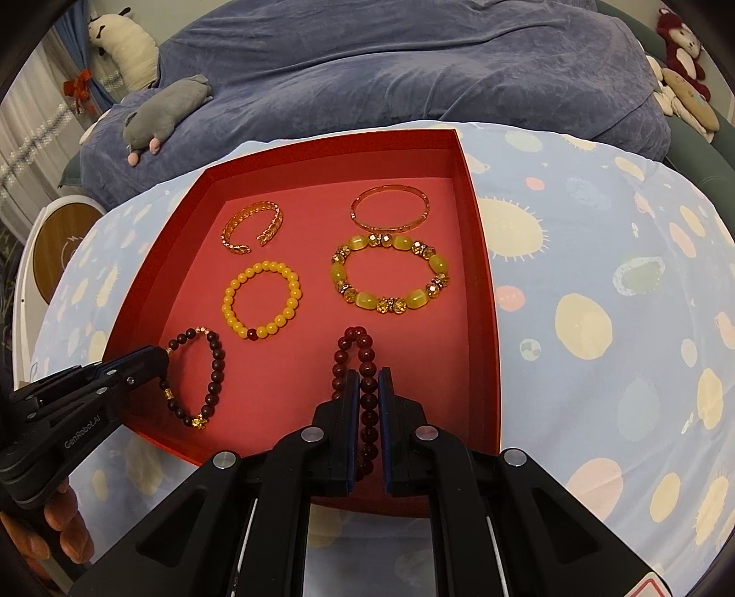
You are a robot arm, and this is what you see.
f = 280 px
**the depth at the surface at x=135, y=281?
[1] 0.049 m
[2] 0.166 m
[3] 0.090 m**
2

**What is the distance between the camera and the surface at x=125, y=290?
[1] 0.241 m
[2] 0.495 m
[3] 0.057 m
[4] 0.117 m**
1

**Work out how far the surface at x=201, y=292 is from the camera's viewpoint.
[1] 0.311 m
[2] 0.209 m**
2

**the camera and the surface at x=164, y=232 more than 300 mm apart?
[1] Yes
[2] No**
2

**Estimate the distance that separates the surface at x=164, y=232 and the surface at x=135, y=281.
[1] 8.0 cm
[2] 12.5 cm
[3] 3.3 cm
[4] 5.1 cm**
4

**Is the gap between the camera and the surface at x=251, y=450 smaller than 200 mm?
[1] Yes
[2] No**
1

